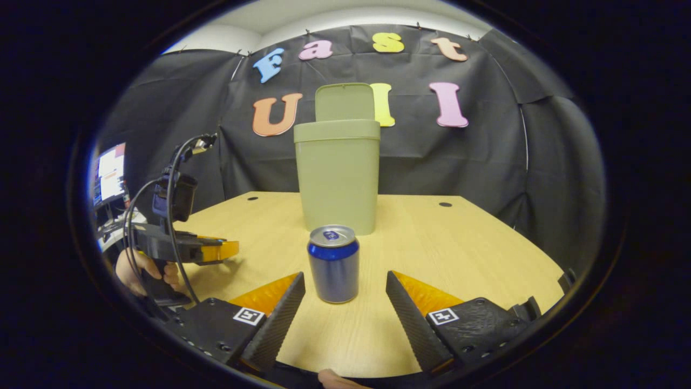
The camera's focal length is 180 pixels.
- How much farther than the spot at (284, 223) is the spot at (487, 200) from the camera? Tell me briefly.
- By about 7.0 inches.
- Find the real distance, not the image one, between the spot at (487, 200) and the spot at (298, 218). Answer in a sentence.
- It's about 35.1 inches.
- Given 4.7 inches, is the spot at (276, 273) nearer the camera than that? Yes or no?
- no
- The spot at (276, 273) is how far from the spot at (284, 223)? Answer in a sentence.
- That's roughly 9.4 inches.
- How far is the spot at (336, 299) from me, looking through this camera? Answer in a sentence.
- It's about 7.9 inches away.
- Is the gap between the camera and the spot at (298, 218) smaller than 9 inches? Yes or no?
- no
